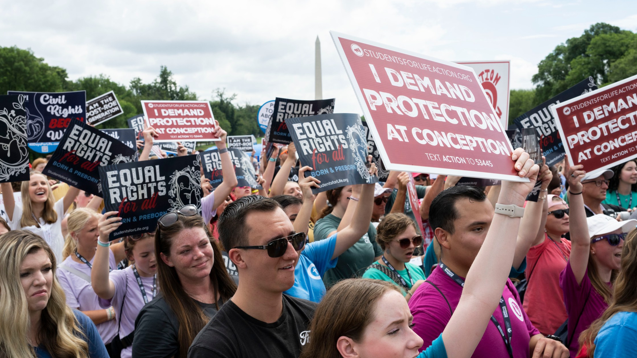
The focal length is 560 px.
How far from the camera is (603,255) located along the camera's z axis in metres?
4.06

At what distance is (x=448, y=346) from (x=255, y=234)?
1014mm

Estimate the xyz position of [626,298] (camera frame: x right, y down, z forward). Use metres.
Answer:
(1.70, 0.66, 3.04)

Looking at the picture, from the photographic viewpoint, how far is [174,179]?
194 inches

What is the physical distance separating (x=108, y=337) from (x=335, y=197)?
258 centimetres

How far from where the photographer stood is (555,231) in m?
4.79

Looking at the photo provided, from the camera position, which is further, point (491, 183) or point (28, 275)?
point (491, 183)

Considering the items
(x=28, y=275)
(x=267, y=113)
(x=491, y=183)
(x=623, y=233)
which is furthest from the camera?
(x=267, y=113)

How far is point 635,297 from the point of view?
118 inches

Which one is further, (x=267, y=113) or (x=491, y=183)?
(x=267, y=113)

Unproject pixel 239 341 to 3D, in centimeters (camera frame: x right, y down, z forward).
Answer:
(-34, 70, 241)

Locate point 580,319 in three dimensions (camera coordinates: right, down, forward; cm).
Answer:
(182, 98, 384)

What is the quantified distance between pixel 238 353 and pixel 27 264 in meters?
1.66

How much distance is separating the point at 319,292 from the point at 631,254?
204 centimetres

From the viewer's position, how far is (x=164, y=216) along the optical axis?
3.65 meters

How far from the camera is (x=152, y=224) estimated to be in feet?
15.4

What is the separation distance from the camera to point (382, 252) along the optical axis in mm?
6411

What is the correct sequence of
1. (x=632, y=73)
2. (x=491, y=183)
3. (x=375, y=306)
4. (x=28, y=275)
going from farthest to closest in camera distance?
(x=632, y=73)
(x=491, y=183)
(x=28, y=275)
(x=375, y=306)

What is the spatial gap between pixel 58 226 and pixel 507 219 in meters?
6.16

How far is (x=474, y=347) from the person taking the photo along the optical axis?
221 centimetres

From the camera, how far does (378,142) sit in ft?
7.05

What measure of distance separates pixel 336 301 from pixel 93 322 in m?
2.60

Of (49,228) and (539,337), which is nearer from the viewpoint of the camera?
(539,337)
